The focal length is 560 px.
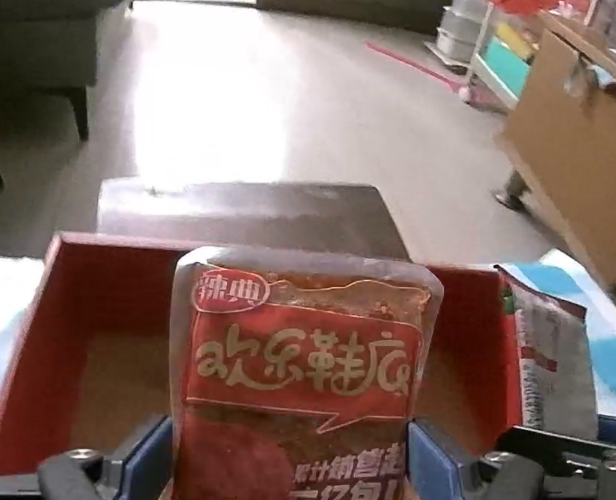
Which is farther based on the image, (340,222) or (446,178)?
(446,178)

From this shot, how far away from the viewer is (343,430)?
135 mm

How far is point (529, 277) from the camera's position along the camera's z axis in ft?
1.549

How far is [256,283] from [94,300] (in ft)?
0.683

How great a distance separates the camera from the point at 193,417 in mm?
135

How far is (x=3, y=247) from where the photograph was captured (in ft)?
2.388

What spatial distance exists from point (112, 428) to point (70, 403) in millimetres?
29

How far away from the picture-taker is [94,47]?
2.737 ft

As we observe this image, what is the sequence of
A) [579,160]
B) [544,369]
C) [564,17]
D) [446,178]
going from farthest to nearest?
[446,178], [564,17], [579,160], [544,369]

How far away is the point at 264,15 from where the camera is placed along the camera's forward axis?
5.606 ft

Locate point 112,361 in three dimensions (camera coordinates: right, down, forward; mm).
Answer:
(-117, 66, 315)

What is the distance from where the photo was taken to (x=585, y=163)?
0.756 meters

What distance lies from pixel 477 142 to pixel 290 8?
89.3 cm

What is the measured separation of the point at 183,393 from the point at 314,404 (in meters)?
0.034

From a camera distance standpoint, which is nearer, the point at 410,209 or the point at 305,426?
the point at 305,426

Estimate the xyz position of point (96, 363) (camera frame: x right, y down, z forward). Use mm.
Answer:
(-127, 67, 312)

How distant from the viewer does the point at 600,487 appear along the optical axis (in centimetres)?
8.0
